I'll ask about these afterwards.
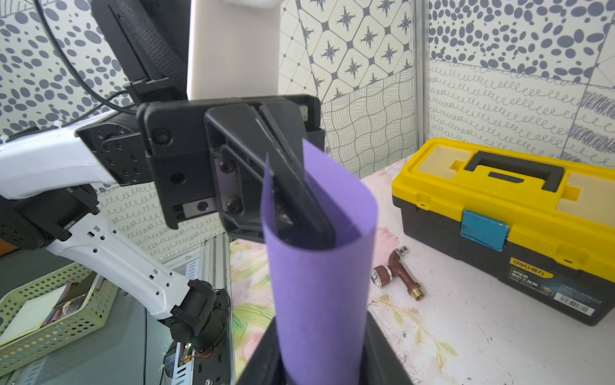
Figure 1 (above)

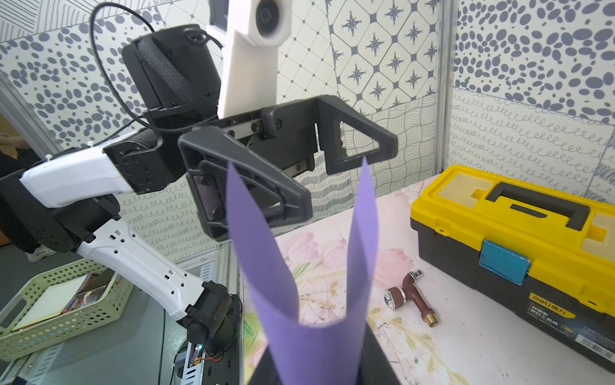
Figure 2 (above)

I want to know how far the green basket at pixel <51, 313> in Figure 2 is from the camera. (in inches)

About 27.2 inches

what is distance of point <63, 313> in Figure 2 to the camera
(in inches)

About 26.6 inches

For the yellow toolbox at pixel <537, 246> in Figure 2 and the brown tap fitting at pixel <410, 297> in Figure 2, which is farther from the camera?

The brown tap fitting

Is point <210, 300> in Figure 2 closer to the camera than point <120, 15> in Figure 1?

No

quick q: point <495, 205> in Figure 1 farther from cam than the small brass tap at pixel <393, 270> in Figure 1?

No

